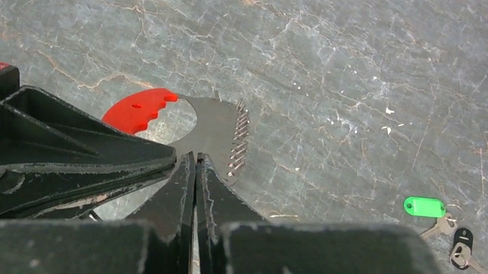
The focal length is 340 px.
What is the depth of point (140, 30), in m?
0.448
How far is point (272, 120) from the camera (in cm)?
42.9
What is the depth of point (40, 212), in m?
0.126
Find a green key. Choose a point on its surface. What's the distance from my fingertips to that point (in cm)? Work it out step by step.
Where the fingertips would meet: at (196, 160), depth ≈ 15.0 cm
Green key: at (421, 207), depth ≈ 40.9 cm
Ahead = object depth - fingertip depth = 40.9 - 15.0 = 25.9 cm
Right of the fingertips ≈ 26.9 cm
Down from the fingertips ≈ 8.6 cm
Straight-line distance = √(ahead² + right² + down²) = √(25.9² + 26.9² + 8.6²) = 38.3 cm
